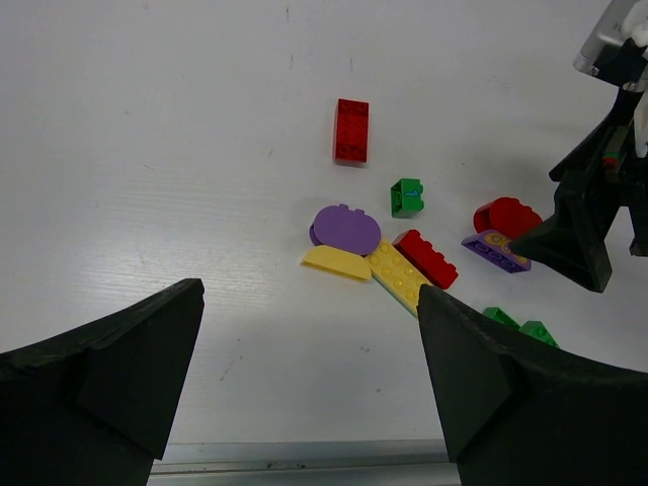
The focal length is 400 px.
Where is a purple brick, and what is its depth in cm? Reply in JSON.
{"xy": [489, 243], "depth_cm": 38.7}
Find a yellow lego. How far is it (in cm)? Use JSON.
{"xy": [392, 270], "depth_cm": 37.7}
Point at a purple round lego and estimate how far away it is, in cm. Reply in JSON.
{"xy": [347, 230], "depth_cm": 36.3}
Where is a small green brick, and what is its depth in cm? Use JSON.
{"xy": [408, 203], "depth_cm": 37.8}
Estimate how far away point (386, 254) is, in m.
0.378
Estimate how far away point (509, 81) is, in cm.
45.7
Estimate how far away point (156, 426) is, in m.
0.111
